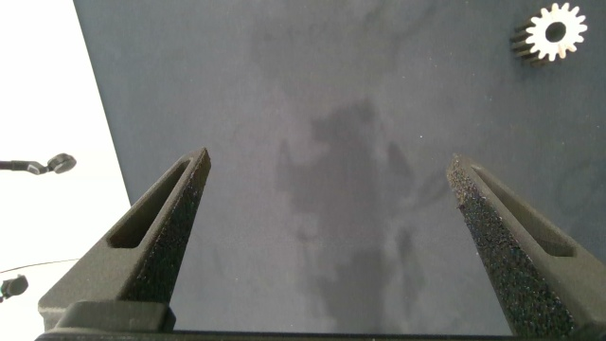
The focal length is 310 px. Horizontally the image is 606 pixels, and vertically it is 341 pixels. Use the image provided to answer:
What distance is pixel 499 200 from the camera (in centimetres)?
9.7

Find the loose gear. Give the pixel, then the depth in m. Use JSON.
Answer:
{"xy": [555, 30], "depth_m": 0.248}

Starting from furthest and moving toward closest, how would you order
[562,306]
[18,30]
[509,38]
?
[18,30], [509,38], [562,306]

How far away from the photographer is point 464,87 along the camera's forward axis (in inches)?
11.05

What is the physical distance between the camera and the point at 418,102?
28.9 cm

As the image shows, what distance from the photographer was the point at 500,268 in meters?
0.090

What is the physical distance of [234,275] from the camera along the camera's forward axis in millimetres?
353

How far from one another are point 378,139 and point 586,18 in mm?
196

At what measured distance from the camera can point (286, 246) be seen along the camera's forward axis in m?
0.337

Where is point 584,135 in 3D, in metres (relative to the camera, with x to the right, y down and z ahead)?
(0.255, -0.031, 0.275)

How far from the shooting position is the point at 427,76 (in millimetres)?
283

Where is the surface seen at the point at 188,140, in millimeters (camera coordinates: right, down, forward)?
(-121, -31, 325)

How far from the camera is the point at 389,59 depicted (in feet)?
0.932

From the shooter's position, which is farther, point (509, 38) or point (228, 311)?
point (228, 311)

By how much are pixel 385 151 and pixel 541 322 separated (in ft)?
0.775

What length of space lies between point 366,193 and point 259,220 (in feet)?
0.387

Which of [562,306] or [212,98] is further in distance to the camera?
[212,98]

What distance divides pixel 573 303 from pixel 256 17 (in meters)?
0.303
